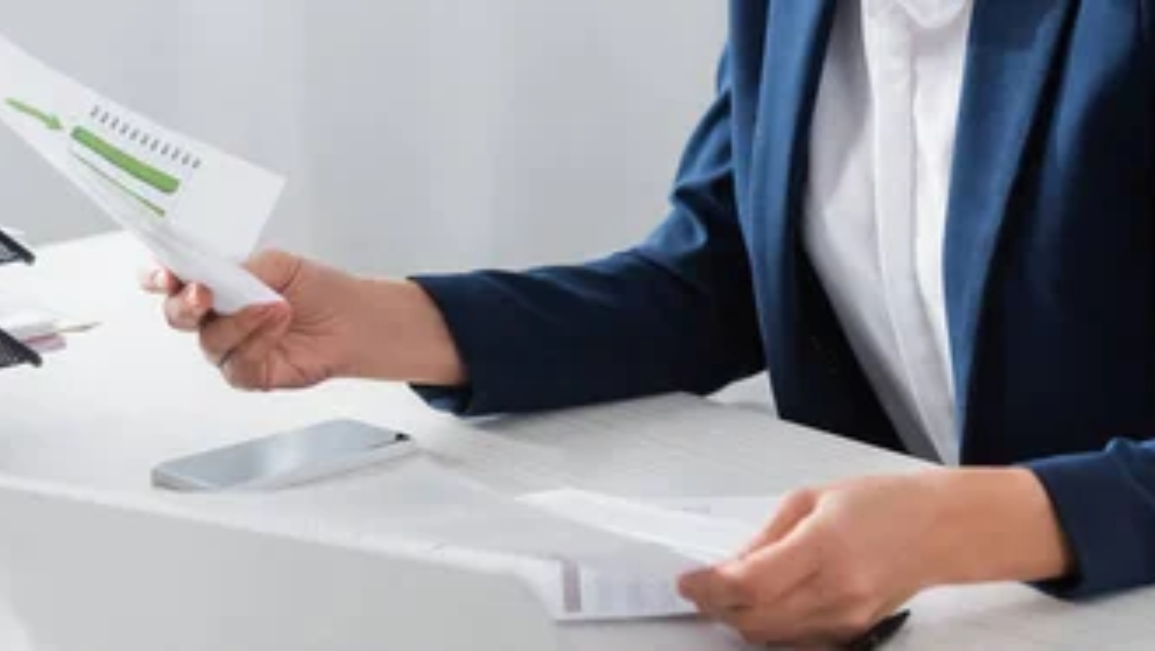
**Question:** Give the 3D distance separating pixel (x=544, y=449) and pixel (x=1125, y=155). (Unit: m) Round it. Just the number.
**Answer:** 0.3

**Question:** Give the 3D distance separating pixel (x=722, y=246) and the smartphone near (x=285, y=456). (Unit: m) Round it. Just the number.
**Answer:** 0.3

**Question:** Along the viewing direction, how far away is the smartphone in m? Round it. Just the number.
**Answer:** 2.3

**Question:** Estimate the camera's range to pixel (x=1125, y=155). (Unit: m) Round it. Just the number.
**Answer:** 2.2

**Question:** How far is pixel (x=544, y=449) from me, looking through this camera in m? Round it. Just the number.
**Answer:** 2.3

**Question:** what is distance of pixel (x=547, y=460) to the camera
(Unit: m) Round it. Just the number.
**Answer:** 2.3

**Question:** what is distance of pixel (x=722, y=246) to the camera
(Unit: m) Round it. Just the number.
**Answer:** 2.5

